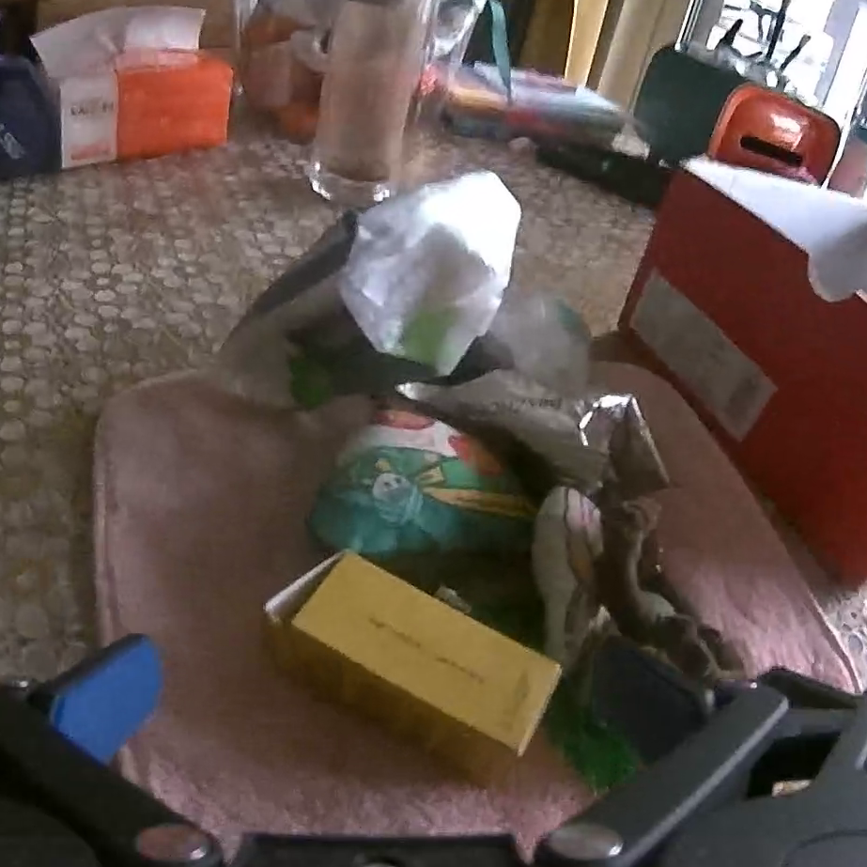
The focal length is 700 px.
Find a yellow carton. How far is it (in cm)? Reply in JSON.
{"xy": [383, 648], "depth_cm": 18.1}
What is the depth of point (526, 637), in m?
0.21
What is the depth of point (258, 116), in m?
0.55
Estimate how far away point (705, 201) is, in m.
0.31
